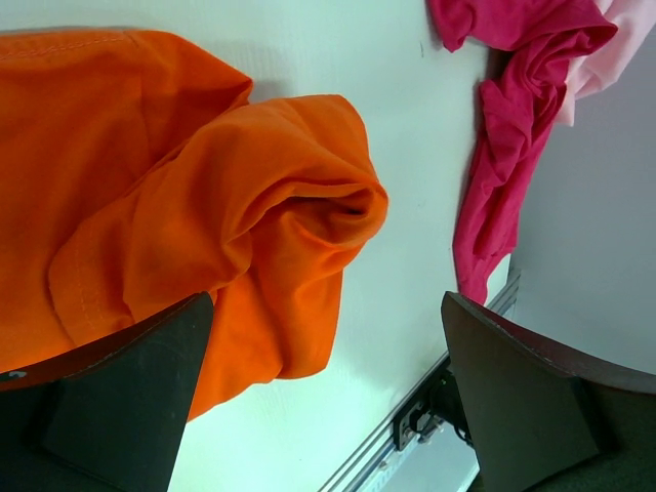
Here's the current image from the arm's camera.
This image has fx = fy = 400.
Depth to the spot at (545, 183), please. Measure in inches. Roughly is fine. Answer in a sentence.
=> The depth is 26 inches.
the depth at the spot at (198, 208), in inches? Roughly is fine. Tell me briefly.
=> 6 inches.
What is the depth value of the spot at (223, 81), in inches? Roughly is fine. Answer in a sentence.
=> The depth is 7 inches.
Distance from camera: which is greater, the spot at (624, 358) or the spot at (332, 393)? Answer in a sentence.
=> I'd go with the spot at (624, 358).
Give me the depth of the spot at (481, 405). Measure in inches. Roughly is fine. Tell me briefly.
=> 4 inches from the camera.
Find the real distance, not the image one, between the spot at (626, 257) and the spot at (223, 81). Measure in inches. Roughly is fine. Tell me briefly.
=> About 26 inches, straight-line.
